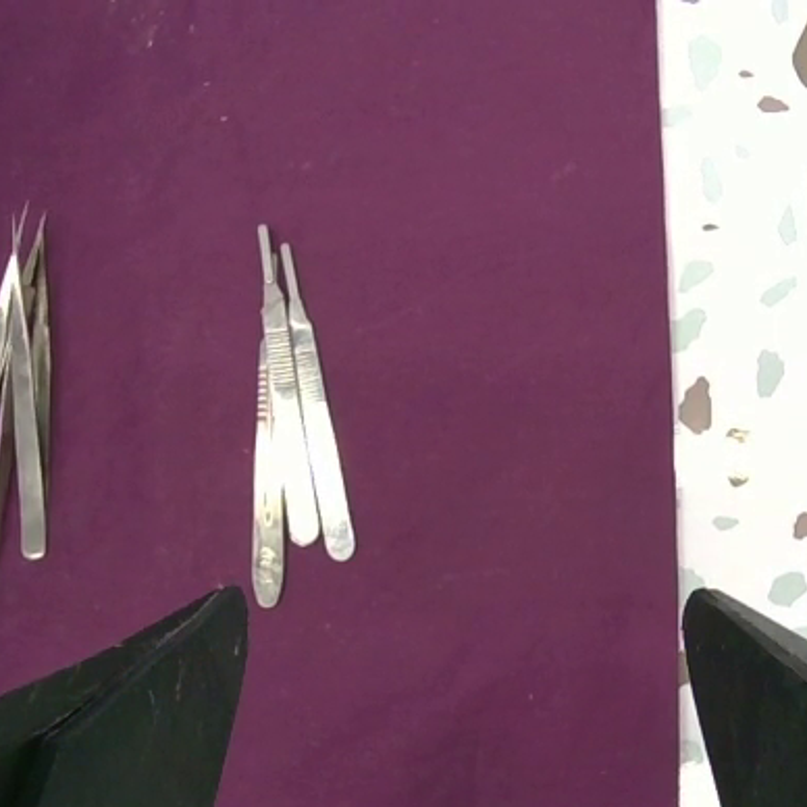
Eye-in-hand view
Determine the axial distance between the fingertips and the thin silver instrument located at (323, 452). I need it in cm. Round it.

13 cm

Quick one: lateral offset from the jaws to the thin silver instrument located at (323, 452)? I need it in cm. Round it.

5 cm to the left

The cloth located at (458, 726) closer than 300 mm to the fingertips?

yes

